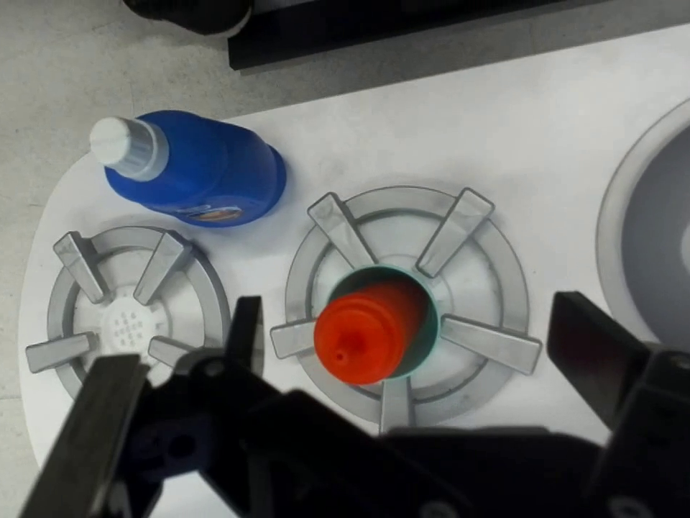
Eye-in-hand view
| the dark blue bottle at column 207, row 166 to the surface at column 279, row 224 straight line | 8.8 centimeters |
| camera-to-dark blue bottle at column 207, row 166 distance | 23.6 centimeters |
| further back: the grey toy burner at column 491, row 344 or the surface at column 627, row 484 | the grey toy burner at column 491, row 344 |
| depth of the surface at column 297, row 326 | 28.9 centimeters |
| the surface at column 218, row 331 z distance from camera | 31.5 centimeters |
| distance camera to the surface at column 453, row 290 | 29.1 centimeters |
